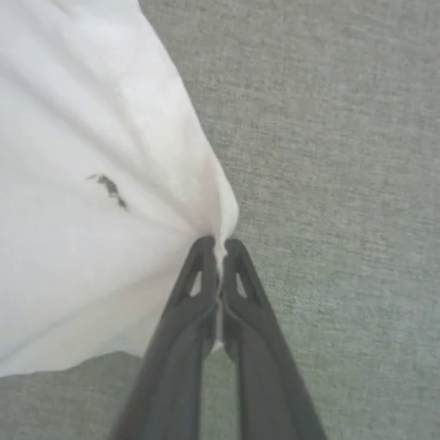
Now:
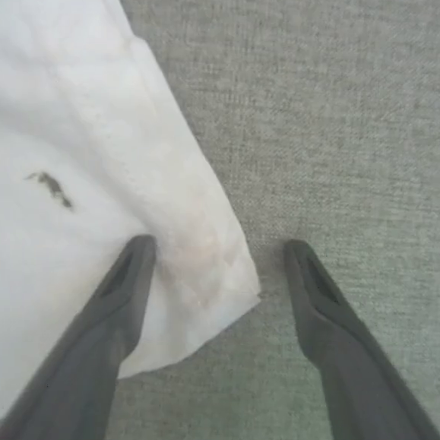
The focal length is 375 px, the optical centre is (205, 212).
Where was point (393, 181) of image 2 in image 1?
[364, 243]
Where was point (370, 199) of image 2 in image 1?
[344, 256]
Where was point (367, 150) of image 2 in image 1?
[344, 216]
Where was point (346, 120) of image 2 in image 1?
[329, 191]
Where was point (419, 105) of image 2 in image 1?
[389, 183]
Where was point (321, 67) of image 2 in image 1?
[312, 147]
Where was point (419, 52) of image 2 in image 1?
[392, 141]
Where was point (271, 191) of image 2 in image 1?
[264, 243]
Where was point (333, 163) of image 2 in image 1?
[316, 224]
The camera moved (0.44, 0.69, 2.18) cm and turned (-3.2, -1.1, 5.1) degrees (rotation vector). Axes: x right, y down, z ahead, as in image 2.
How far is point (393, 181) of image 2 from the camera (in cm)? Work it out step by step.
Match in image 1: (364, 243)
Lens distortion: small
Corrected for the turn = (364, 243) rotated by (3.2, 1.1, -5.1) degrees = (373, 208)
Parallax in y = 208 - 181 = 27 px
Pixels from centre = 208 - 212 = -4 px
Depth = (focal length * move down - pixels from centre * move ahead) / parallax = (375 * 0.69 - (-4) * 2.18) / 27 = (258.75 - (-8.72)) / 27 = 267.47 / 27 = 9.9 cm
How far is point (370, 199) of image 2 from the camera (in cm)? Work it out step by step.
Match in image 1: (344, 256)
Lens distortion: small
Corrected for the turn = (344, 256) rotated by (3.2, 1.1, -5.1) degrees = (354, 222)
Parallax in y = 222 - 199 = 23 px
Pixels from centre = 222 - 212 = 10 px
Depth = (focal length * move down - pixels from centre * move ahead) / parallax = (375 * 0.69 - 10 * 2.18) / 23 = (258.75 - 21.8) / 23 = 236.95 / 23 = 10.3 cm
